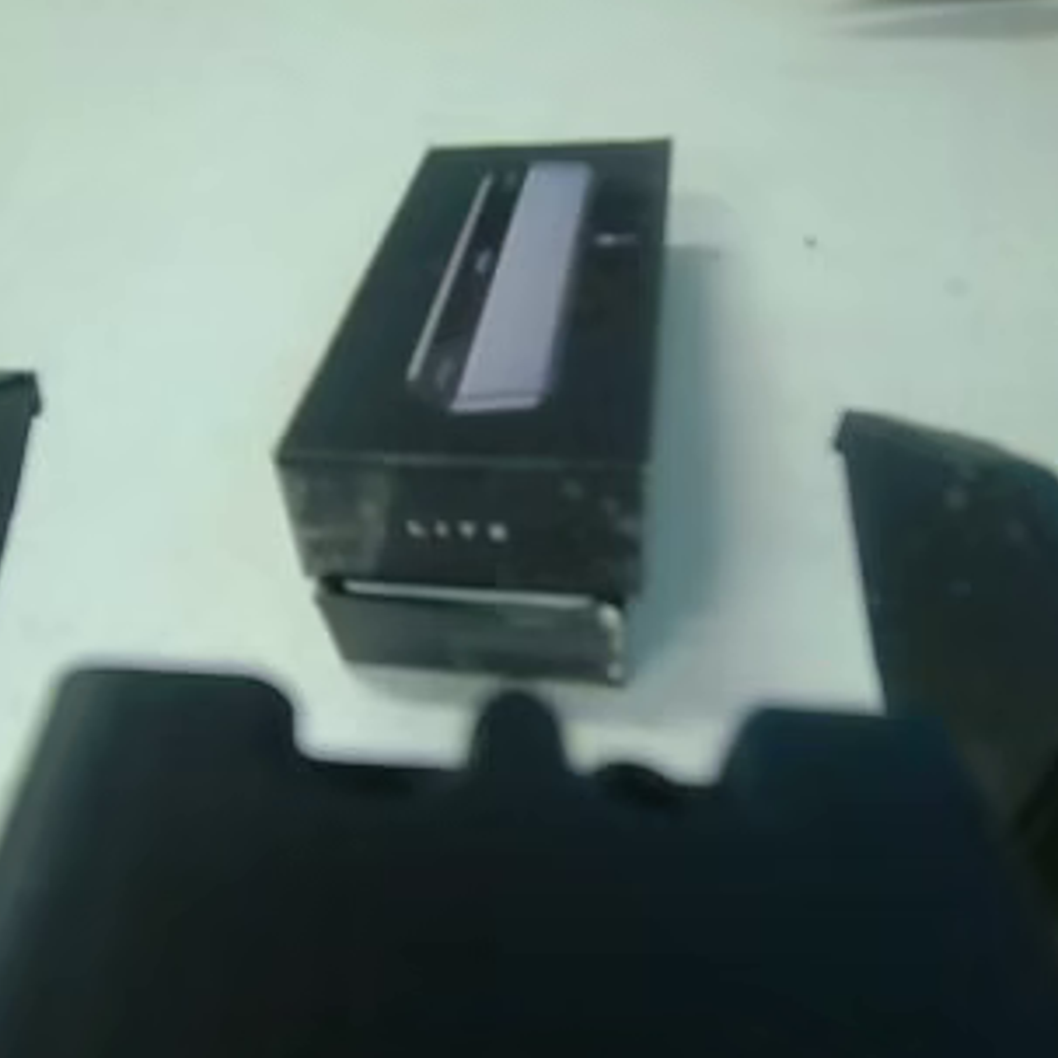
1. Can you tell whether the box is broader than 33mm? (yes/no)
Yes.
